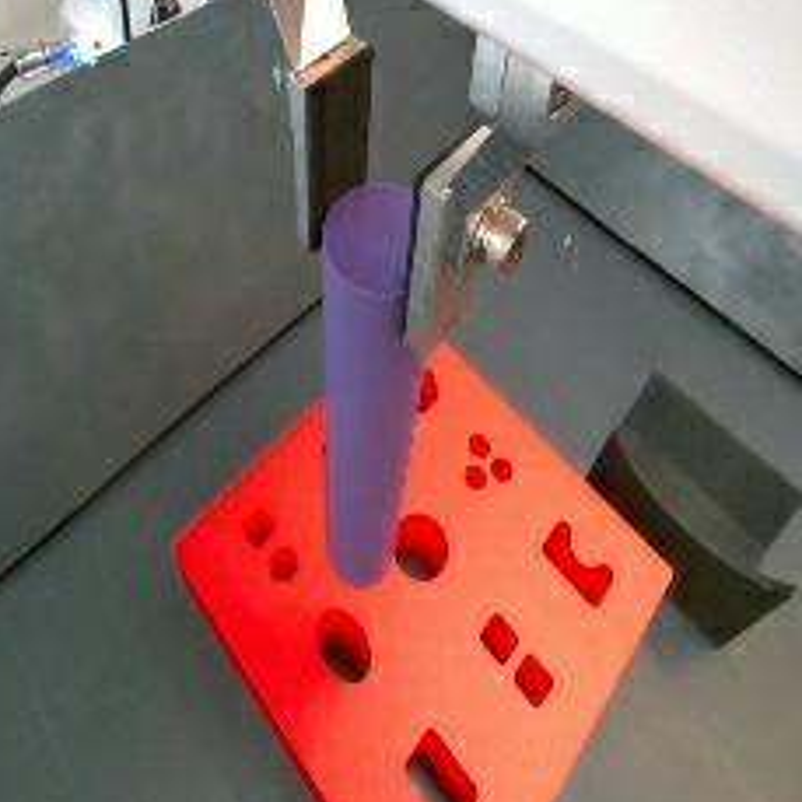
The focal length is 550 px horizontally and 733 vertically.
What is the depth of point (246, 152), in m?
0.463
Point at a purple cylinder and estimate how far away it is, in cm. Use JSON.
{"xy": [372, 379], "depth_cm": 16.6}
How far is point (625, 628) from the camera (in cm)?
33.1
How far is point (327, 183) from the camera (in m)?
0.157
